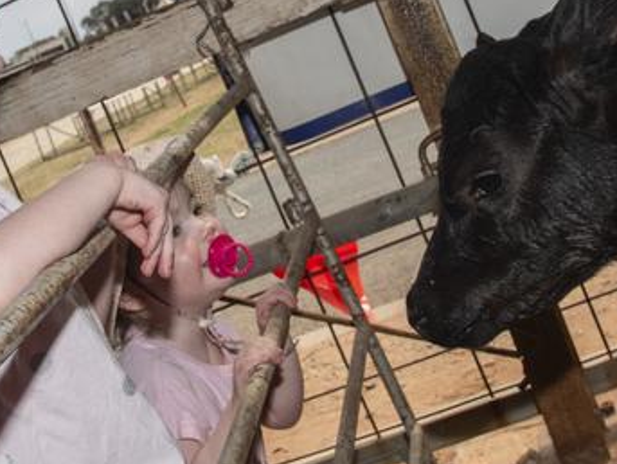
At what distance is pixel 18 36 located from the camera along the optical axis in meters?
3.72

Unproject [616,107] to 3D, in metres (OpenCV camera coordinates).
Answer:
(0.60, -0.25, 2.24)

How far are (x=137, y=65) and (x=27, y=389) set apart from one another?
1559 mm

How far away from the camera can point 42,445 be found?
136cm

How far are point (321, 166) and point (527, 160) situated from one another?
25.6ft

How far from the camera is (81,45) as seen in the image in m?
2.84

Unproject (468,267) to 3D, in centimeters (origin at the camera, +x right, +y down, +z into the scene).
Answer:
(34, 7, 239)

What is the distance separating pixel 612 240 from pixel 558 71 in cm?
38

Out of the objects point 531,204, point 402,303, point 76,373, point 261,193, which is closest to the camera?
point 76,373

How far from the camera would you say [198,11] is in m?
2.75

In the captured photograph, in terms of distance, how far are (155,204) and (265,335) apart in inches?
22.9

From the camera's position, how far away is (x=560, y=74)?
7.35 ft

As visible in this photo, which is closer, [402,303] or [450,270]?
[450,270]

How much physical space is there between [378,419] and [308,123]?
1.57m

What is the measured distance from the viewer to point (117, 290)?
5.65 ft

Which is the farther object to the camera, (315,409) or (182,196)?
(315,409)

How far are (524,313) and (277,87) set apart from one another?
1.18 metres

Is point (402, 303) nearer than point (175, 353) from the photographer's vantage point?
No

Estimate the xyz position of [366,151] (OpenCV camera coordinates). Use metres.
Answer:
(0.54, -0.75, 10.44)

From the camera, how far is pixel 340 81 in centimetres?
328

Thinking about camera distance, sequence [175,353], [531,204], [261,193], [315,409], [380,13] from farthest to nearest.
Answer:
[261,193] → [315,409] → [380,13] → [531,204] → [175,353]

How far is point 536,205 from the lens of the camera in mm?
2324

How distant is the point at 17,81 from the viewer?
2.87m
